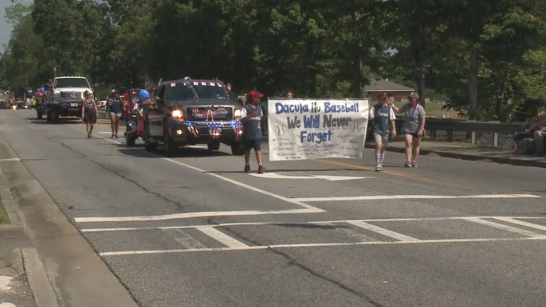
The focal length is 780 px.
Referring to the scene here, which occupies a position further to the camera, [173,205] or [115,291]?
[173,205]

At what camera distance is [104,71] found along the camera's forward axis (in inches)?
3104

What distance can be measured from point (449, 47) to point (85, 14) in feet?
181

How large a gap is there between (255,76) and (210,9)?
5171mm

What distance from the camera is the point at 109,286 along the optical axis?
7532 mm

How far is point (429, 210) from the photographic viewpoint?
1188 cm

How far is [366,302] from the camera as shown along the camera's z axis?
269 inches

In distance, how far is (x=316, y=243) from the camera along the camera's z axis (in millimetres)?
9412

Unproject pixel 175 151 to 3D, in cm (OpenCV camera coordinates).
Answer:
(-275, -7, 2216)

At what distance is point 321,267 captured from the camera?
8.11 m

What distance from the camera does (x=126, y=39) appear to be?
72.3m

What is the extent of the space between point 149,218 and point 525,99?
3905 centimetres

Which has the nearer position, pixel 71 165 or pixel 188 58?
pixel 71 165

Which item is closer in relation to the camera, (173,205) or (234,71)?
(173,205)

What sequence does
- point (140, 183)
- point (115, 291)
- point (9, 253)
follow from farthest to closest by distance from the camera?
point (140, 183) → point (9, 253) → point (115, 291)

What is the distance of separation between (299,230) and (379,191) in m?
4.27

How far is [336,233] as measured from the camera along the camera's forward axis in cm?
1005

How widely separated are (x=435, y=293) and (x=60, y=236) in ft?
17.6

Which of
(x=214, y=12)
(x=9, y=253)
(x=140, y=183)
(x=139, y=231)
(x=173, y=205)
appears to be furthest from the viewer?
(x=214, y=12)

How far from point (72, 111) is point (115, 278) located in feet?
119

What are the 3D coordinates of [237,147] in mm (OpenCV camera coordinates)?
(-1019, -182, 22560)

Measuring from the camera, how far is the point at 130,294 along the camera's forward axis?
723cm

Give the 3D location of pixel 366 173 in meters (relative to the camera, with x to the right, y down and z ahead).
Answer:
(2.09, 0.45, 17.49)
